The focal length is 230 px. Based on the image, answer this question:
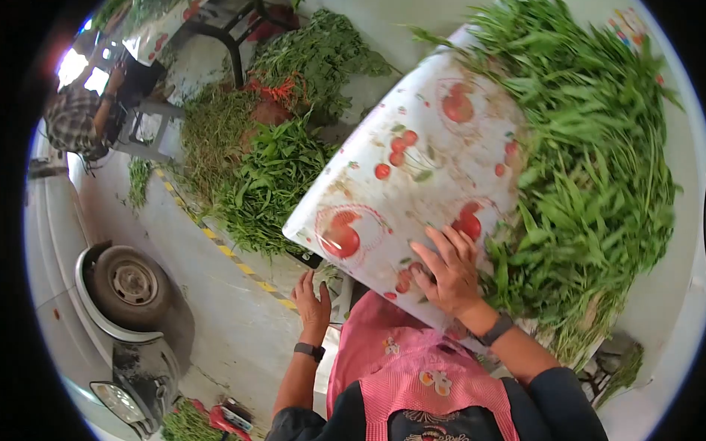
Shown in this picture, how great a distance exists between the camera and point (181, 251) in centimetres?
116.2

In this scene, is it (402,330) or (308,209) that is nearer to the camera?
(308,209)

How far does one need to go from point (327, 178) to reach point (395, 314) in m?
0.43

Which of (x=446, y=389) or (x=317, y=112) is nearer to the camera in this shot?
(x=446, y=389)

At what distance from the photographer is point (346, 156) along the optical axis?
0.35 metres

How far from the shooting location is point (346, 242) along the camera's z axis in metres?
0.36

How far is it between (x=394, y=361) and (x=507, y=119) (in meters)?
0.53

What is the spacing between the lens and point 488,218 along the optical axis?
1.148 feet

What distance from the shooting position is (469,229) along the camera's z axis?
354 millimetres

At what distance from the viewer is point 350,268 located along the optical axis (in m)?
0.38

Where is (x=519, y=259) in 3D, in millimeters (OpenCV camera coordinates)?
(307, 72, 341)

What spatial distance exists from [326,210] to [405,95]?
225 millimetres

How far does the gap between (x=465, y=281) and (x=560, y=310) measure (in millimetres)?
296

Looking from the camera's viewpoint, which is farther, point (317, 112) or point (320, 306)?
point (317, 112)

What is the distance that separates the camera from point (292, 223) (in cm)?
37.4

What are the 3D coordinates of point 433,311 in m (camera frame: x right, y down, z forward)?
(0.147, 0.170, 0.382)

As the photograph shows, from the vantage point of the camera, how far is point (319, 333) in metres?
0.44

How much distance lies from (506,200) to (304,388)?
512 millimetres

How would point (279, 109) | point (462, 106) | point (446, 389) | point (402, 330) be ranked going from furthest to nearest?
point (279, 109)
point (402, 330)
point (462, 106)
point (446, 389)

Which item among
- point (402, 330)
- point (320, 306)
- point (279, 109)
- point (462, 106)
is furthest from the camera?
point (279, 109)

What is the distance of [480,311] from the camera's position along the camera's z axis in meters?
0.33

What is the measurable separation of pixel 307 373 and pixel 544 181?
1.883ft

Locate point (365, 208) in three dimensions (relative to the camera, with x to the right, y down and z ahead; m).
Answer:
(0.019, -0.019, 0.352)
